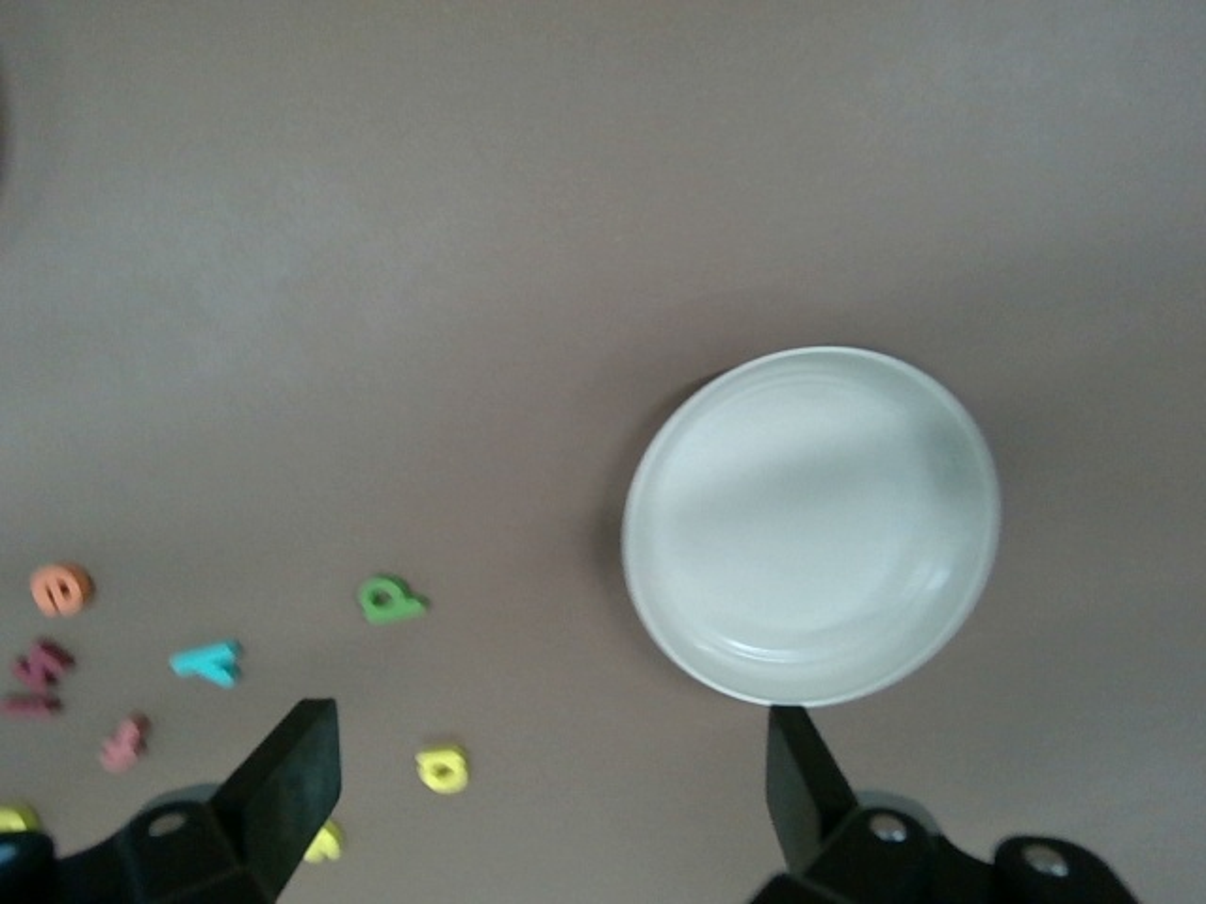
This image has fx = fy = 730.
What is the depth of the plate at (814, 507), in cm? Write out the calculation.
Physical size ≈ 19.9 cm
Edges: (624, 526), (997, 526)
Size in pixels = 997 - 624 = 373 px
Distance from the camera = focal length · physical size / size in pixels = 730 · 19.9 / 373 = 38.9 cm
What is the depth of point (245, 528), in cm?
39.6
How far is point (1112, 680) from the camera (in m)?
0.43
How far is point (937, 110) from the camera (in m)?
0.36
